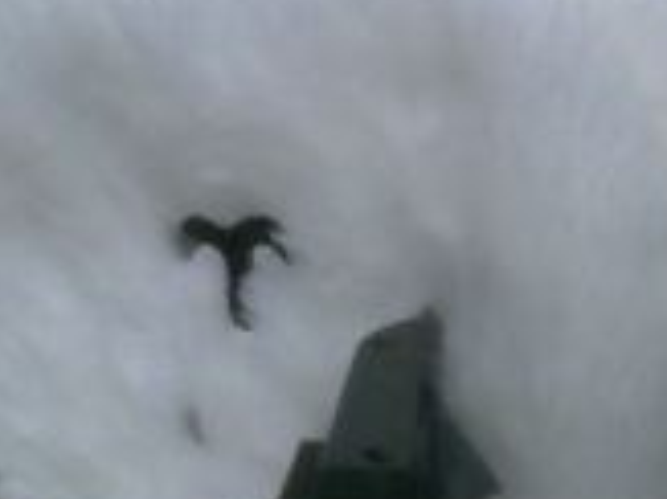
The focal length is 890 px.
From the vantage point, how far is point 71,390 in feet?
0.430

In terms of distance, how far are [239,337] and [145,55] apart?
0.035m

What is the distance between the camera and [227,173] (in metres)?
0.103

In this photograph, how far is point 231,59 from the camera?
0.096 m

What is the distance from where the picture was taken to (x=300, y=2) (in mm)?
91

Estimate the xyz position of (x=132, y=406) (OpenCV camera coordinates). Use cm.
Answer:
(-2.7, 2.2, 12.6)

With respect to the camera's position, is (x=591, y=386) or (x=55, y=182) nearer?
(x=591, y=386)

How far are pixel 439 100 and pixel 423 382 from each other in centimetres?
2.8

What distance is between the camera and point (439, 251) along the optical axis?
0.094m

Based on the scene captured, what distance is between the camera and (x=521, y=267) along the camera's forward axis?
0.284 feet

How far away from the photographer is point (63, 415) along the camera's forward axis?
13.3 cm

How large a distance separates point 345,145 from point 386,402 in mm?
29

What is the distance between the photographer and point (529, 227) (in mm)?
85

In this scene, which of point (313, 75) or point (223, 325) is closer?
point (313, 75)

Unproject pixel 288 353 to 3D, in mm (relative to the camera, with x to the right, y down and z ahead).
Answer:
(-5, 13, 109)

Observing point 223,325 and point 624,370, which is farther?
point 223,325

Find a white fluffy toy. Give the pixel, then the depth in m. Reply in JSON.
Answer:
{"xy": [419, 210], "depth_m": 0.094}
